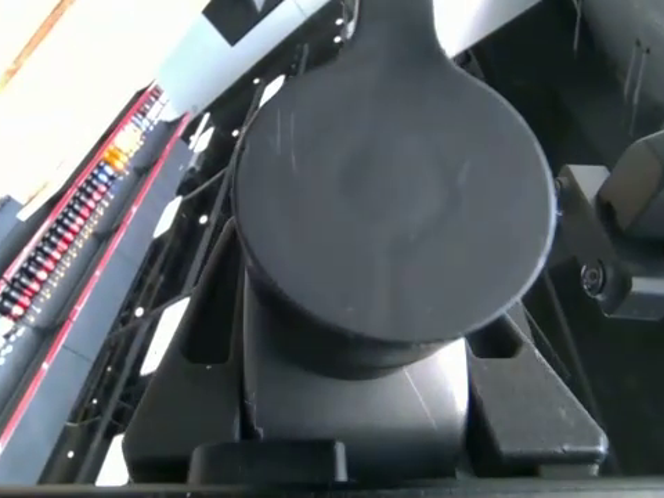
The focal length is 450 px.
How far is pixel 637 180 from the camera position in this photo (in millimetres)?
233

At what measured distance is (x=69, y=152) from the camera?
90.3 centimetres

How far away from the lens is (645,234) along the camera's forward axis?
233 mm

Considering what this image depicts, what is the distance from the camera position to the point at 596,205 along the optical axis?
10.02 inches

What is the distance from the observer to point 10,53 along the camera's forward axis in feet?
2.324

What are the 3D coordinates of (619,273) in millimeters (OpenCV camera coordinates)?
(133, 11, 223)

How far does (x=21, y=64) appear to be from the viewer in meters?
0.726

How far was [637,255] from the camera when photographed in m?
0.228

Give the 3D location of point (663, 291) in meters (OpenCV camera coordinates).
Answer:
(0.150, 0.019, 0.219)

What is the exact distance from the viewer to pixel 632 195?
235 millimetres

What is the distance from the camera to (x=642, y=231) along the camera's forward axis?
0.763 feet

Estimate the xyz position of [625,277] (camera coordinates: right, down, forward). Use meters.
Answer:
(0.134, 0.013, 0.219)
